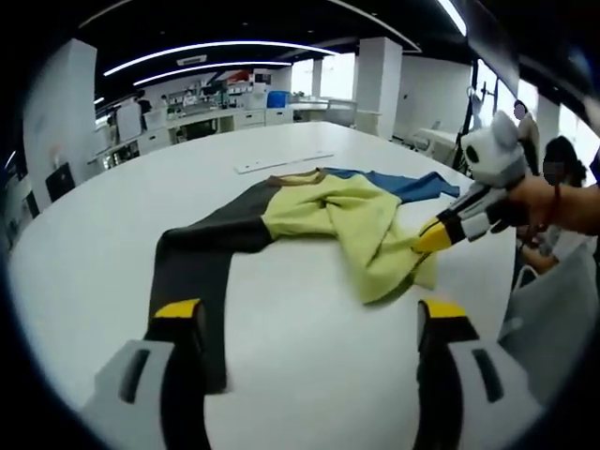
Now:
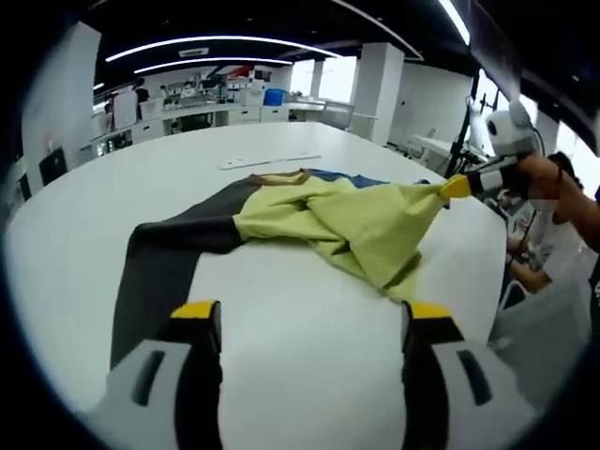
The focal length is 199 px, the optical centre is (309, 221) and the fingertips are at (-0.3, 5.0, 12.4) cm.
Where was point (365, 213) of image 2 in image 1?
[382, 207]
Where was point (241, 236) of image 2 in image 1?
[271, 235]
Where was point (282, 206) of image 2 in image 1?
[305, 205]
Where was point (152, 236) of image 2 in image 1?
[181, 241]
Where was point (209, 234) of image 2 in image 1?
[239, 235]
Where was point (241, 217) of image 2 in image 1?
[269, 217]
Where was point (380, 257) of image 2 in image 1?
[399, 249]
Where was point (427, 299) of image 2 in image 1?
[444, 289]
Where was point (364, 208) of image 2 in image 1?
[381, 203]
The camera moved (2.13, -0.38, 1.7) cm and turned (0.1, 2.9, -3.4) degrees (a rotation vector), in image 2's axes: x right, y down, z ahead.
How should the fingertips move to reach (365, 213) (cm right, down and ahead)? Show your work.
Match in image 1: (382, 207)
Lens distortion: small
Corrected for the turn = (382, 207) rotated by (-0.1, -2.9, 3.4) degrees = (371, 212)
Parallax in x = 371 - 365 = 6 px, too small to triangulate
Depth by eye ≈ 24.9 cm
Right of the camera ≈ 7.2 cm
Down from the camera ≈ -1.1 cm
From the fingertips = (right, down, depth) - fingertips = (7.2, -1.1, 24.9) - (-0.3, 5.0, 12.4) = (7.5, -6.1, 12.5) cm
Between the fingers? no
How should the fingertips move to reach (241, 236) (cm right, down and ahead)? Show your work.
Match in image 1: (271, 235)
Lens distortion: too large to triangulate
Depth by eye ≈ 24.5 cm
Right of the camera ≈ -8.7 cm
Down from the camera ≈ 1.9 cm
From the fingertips = (right, down, depth) - fingertips = (-8.7, 1.9, 24.5) - (-0.3, 5.0, 12.4) = (-8.4, -3.1, 12.1) cm
Between the fingers? no
